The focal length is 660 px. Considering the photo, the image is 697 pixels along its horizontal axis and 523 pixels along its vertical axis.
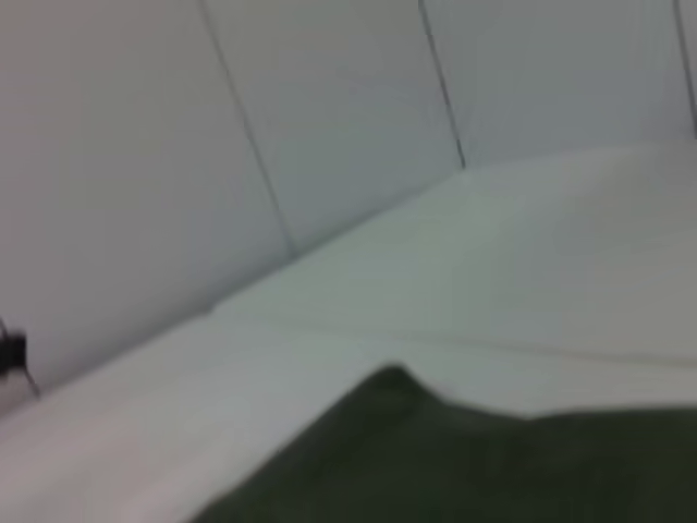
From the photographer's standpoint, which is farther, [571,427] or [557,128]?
[557,128]

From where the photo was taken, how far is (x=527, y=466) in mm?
368

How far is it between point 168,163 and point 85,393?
0.300m

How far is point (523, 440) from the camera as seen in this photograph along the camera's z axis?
1.296 ft

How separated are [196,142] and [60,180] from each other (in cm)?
18.1

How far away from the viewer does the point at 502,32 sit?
1016 millimetres

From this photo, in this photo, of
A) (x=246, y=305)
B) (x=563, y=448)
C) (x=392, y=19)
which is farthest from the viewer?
(x=392, y=19)

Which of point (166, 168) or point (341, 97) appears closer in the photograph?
point (166, 168)

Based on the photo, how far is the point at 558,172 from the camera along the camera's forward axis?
1024mm

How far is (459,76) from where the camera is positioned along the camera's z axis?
1.100 metres

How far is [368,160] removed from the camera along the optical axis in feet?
3.497

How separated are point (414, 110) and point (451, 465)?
827mm

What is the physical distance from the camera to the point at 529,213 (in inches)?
34.58

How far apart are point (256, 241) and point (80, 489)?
0.469 m

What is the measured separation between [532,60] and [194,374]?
0.682m

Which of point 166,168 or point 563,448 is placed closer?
point 563,448

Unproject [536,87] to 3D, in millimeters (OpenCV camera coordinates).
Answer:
(278, -269, 1019)

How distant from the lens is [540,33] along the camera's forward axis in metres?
0.977

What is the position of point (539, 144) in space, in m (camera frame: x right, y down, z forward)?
(0.294, -0.189, 1.058)

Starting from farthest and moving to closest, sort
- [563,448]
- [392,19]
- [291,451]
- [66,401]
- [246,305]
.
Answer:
[392,19] → [246,305] → [66,401] → [291,451] → [563,448]

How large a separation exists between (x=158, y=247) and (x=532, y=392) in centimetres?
55.7

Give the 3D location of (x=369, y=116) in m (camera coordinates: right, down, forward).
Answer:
(0.024, -0.237, 1.065)

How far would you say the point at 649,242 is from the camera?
2.081 feet
